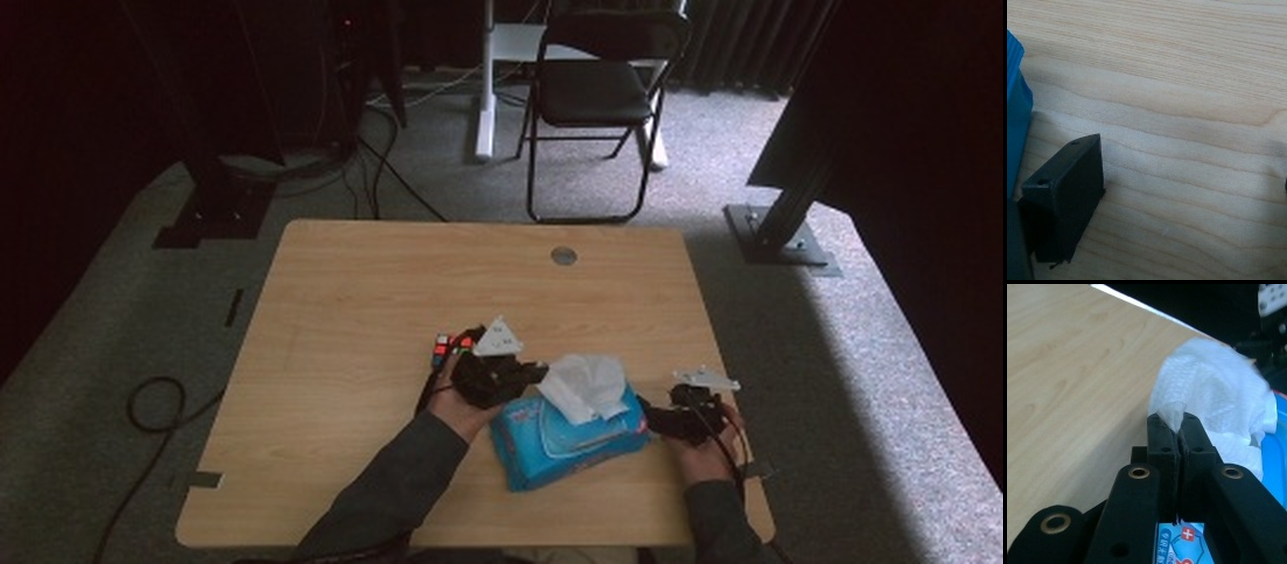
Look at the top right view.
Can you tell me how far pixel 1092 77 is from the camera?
134 millimetres

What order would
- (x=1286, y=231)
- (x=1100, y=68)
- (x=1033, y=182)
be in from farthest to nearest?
(x=1100, y=68) → (x=1286, y=231) → (x=1033, y=182)

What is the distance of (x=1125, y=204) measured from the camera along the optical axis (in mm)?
102

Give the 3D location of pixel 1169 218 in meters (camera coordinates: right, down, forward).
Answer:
(0.009, 0.030, 0.097)

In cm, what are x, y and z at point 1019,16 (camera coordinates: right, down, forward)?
(-7.7, -7.5, 16.1)

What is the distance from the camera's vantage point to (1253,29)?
0.141 meters

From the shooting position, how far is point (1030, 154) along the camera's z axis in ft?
0.381

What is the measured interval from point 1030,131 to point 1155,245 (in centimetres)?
7.6

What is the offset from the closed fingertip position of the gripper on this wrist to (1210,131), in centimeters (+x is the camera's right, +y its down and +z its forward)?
(1.0, -1.0, 0.2)

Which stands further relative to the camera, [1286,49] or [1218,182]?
[1286,49]

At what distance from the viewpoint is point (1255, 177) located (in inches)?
3.98

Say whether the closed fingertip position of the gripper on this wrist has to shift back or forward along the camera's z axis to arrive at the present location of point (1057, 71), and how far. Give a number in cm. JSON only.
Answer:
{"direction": "forward", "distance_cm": 2.6}

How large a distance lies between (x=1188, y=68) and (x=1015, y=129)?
8.5 centimetres

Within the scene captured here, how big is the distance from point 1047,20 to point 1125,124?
0.091 m

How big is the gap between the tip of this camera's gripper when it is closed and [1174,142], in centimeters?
0.9

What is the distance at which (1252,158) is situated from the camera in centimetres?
10.5

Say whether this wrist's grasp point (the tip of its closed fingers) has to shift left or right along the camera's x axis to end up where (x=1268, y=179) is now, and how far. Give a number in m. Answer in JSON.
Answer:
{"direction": "right", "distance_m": 0.031}

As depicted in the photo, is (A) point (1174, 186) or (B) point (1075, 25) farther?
(B) point (1075, 25)

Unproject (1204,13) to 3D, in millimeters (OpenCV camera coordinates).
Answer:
(35, -77, 151)

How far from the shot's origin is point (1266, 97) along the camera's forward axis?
0.119 metres

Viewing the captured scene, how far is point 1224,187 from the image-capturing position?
0.101 m

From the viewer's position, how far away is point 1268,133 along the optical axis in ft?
0.360

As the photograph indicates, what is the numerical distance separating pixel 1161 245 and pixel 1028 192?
0.052 metres

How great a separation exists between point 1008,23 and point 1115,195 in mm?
128

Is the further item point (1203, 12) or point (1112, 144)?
point (1203, 12)

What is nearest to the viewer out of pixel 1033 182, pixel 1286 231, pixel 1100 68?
pixel 1033 182
